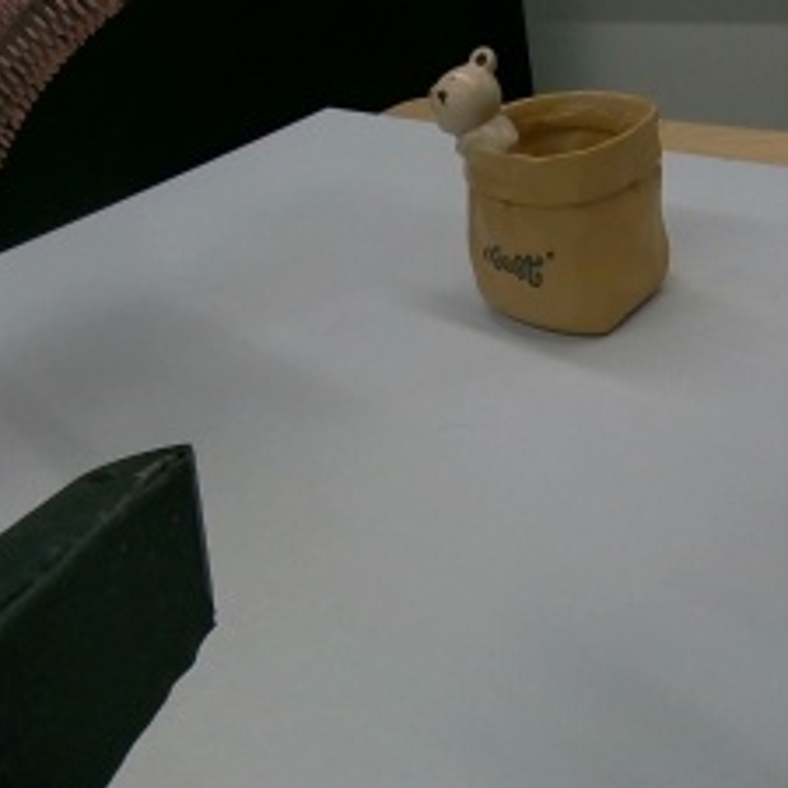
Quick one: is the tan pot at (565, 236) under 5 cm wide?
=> nope
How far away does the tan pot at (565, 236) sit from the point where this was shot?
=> 283 mm, roughly.
